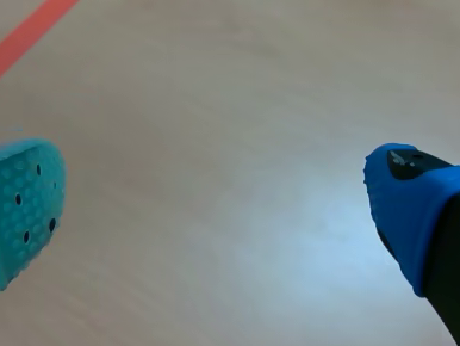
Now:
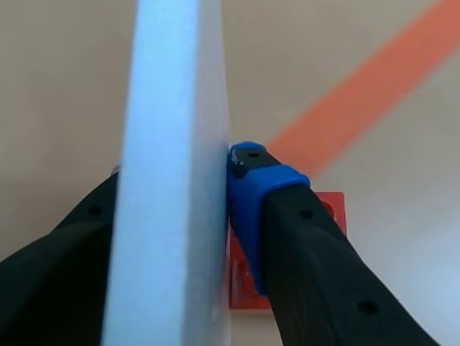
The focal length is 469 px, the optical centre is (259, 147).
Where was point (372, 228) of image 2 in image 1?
[11, 116]
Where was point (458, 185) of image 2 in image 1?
[57, 87]
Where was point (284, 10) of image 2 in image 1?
out of view
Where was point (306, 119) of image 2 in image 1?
out of view
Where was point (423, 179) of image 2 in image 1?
[38, 88]
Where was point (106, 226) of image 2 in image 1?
out of view
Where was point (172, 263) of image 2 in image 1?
out of view
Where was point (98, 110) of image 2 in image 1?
out of view
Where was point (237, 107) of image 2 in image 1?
out of view
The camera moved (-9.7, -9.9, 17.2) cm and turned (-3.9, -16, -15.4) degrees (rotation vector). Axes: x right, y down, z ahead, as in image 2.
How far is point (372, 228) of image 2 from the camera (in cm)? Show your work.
In image 1: (11, 116)
Lens distortion: small
Corrected for the turn = (11, 116) rotated by (3.9, 16, 15.4) degrees = (177, 45)
Shift in x = 177 − 372 = -195 px
Pixels from centre = 177 − 259 = -82 px
Depth = (focal length × move right − pixels from centre × move ahead) ÷ shift = (469 × (-9.7) − (-82) × 17.2) ÷ (-195) = (-4549.3 − (-1410.4)) ÷ (-195) = -3138.9 ÷ (-195) = 16.1 cm
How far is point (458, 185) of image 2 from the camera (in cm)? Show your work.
In image 1: (57, 87)
Lens distortion: small
Corrected for the turn = (57, 87) rotated by (3.9, 16, 15.4) degrees = (221, 28)
Shift in x = 221 − 458 = -237 px
Pixels from centre = 221 − 259 = -38 px
Depth = (focal length × move right − pixels from centre × move ahead) ÷ shift = (469 × (-9.7) − (-38) × 17.2) ÷ (-237) = (-4549.3 − (-653.6)) ÷ (-237) = -3895.7 ÷ (-237) = 16.4 cm
